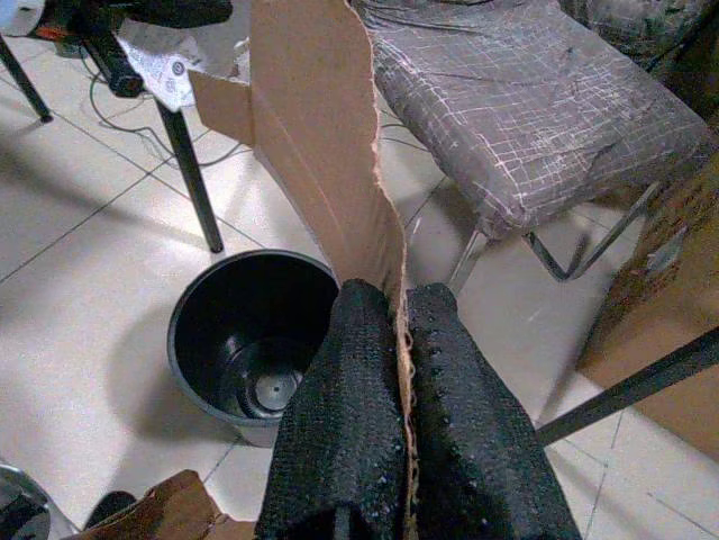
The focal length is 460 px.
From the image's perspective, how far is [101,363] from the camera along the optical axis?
0.807 meters

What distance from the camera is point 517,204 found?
21.44 inches

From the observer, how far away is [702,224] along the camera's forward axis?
0.739 metres

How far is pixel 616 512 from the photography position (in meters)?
0.755

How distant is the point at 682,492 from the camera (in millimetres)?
785

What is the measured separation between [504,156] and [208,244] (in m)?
0.618

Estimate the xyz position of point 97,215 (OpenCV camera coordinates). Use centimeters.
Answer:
(-55.4, -10.5, 96.9)

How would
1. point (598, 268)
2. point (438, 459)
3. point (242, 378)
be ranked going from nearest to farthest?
point (438, 459)
point (242, 378)
point (598, 268)

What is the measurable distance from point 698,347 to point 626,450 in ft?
1.412

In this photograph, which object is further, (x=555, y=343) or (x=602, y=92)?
(x=555, y=343)

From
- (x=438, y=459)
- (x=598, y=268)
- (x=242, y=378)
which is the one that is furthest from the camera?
(x=598, y=268)

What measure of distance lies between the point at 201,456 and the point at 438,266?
1.904ft

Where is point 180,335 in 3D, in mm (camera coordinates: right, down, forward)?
(-230, 92, 592)

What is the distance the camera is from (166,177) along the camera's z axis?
104.3cm

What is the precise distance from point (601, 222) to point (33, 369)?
122.9cm

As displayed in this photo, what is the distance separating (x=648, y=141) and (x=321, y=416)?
2.348ft

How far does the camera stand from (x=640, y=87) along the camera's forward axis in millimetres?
676

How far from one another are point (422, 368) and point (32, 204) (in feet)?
3.776

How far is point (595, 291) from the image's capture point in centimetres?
98.5

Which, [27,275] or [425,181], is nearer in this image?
[27,275]

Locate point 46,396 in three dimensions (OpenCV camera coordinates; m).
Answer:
(-0.524, 0.222, 0.768)

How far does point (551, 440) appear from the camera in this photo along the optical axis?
0.745m

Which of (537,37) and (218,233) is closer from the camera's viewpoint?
(537,37)
